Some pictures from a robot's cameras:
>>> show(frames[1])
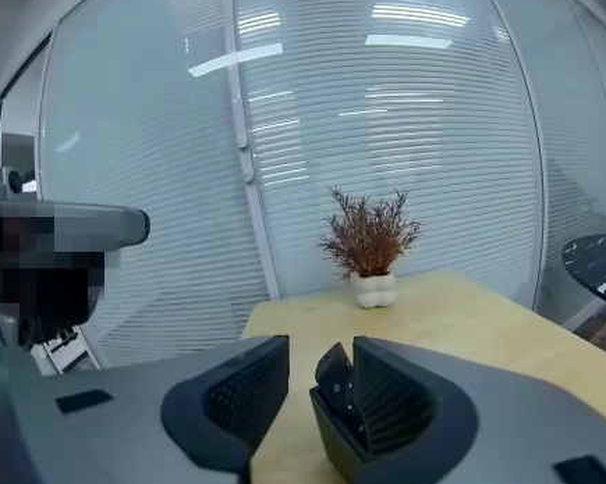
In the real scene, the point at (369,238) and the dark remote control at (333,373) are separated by 0.338 m, point to point.
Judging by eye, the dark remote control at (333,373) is 0.140 m from the camera.
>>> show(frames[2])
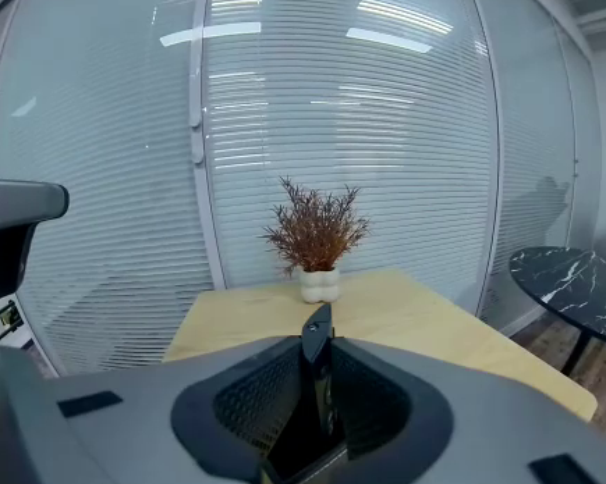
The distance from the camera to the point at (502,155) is 0.609 m.
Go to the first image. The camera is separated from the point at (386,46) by 0.479 m.
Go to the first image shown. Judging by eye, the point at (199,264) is 0.652 m from the camera.
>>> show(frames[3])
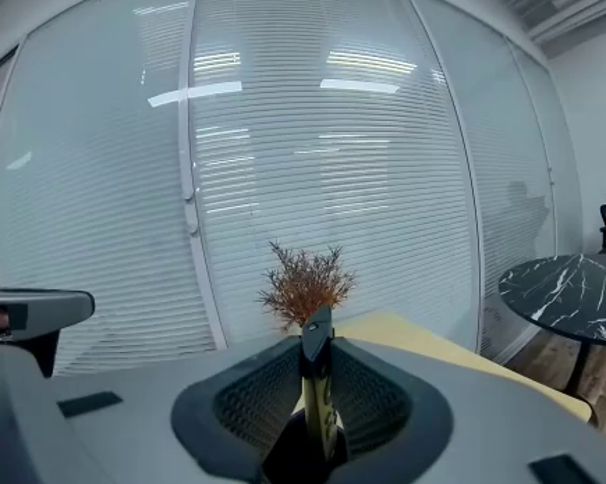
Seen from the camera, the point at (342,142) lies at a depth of 0.650 m.
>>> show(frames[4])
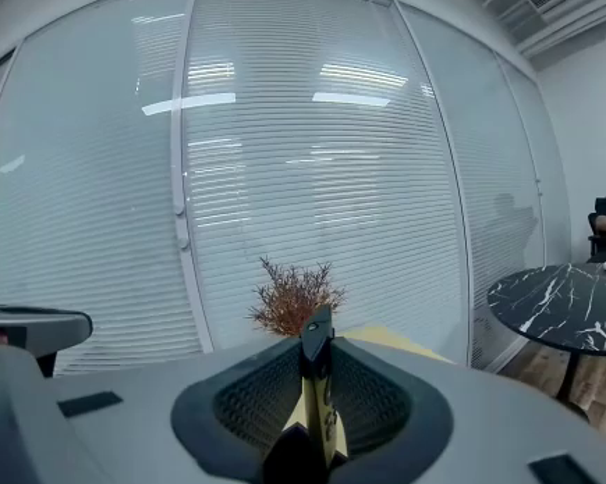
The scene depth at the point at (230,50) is 0.601 m.
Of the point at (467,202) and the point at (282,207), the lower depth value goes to the point at (282,207).
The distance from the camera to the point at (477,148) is 0.823 m.
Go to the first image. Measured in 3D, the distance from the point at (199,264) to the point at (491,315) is 0.792 m.
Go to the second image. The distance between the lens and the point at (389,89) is 0.528 m.
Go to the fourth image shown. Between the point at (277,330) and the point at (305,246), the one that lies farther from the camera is the point at (305,246).
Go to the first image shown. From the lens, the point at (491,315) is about 0.325 m away.
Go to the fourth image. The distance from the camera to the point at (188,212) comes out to 0.587 m.
